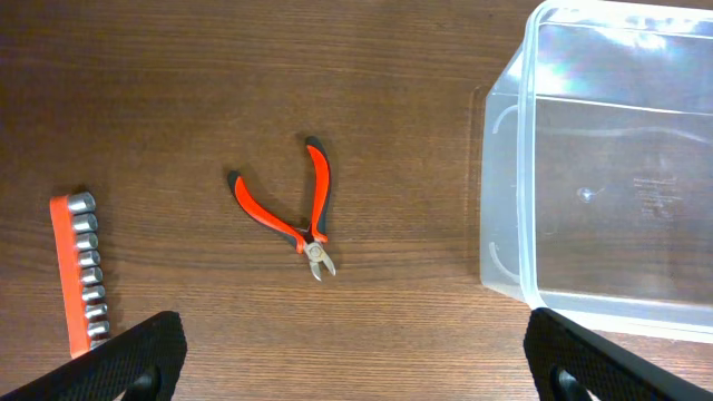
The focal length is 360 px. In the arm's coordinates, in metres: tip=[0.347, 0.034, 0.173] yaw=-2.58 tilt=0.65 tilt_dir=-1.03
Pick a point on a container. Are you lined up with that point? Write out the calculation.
Container: pixel (597, 194)
Going straight down, the gripper lands at: (353, 292)
Gap right in the image ≈ 0.198 m
Gap up in the image ≈ 0.078 m
Image right, in the arm's axes = (cos(yaw), sin(yaw)) = (cos(-2.58), sin(-2.58)) = (-0.846, -0.533)
Image up, in the arm's axes = (-sin(yaw), cos(yaw)) = (0.533, -0.846)
Move = gap right * image right + gap up * image up = 0.198 * (-0.846, -0.533) + 0.078 * (0.533, -0.846) = (-0.126, -0.172) m
Target = tip + move = (0.347, 0.034) + (-0.126, -0.172) = (0.221, -0.138) m
Length of the move = sqrt((-0.126)^2 + (-0.172)^2) = 0.213 m
Lined up (within 0.02 m)? 0.213 >= 0.02, so no
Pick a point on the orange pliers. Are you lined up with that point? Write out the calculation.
Orange pliers: pixel (308, 238)
Going straight down, the gripper lands at: (353, 292)
Gap right in the image ≈ -0.035 m
Gap up in the image ≈ 0.040 m
Image right, in the arm's axes = (cos(yaw), sin(yaw)) = (cos(-2.58), sin(-2.58)) = (-0.846, -0.533)
Image up, in the arm's axes = (-sin(yaw), cos(yaw)) = (0.533, -0.846)
Move = gap right * image right + gap up * image up = -0.035 * (-0.846, -0.533) + 0.040 * (0.533, -0.846) = (0.051, -0.015) m
Target = tip + move = (0.347, 0.034) + (0.051, -0.015) = (0.398, 0.019) m
Length of the move = sqrt(0.051^2 + (-0.015)^2) = 0.053 m
Lined up (within 0.02 m)? 0.053 >= 0.02, so no
